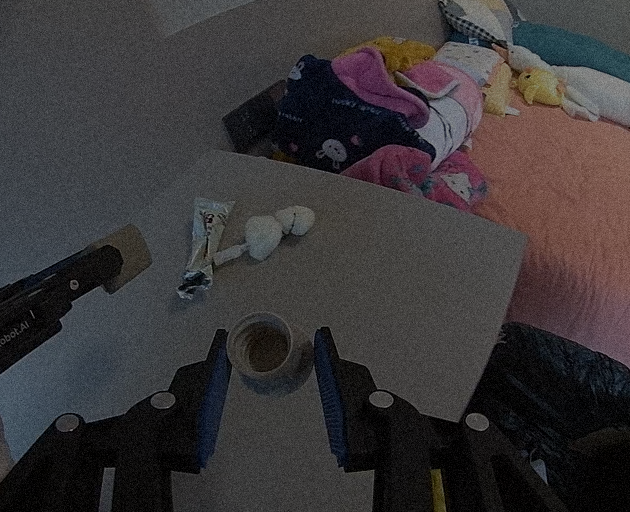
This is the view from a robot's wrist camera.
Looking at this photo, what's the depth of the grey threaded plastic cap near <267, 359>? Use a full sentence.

The z-distance from the camera to the grey threaded plastic cap near <267, 359> is 11.7 centimetres.

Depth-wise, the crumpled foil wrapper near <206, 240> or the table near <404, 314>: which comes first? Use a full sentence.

Weighing the crumpled foil wrapper near <206, 240> against the table near <404, 314> for camera distance, the nearer is the table.

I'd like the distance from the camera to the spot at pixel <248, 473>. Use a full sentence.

The spot at pixel <248, 473> has a depth from the camera of 19.5 centimetres.

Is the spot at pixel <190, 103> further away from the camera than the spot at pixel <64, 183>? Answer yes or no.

yes

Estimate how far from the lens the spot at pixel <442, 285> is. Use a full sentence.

The distance between the lens and the spot at pixel <442, 285> is 26.5 centimetres.

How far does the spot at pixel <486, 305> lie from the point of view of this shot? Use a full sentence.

The distance between the lens and the spot at pixel <486, 305> is 24.4 centimetres.

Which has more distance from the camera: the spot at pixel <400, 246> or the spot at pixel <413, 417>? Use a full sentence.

Out of the spot at pixel <413, 417> and the spot at pixel <400, 246>, the one further from the camera is the spot at pixel <400, 246>.

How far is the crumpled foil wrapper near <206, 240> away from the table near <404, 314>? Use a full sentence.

The distance of the crumpled foil wrapper near <206, 240> from the table near <404, 314> is about 22.0 centimetres.

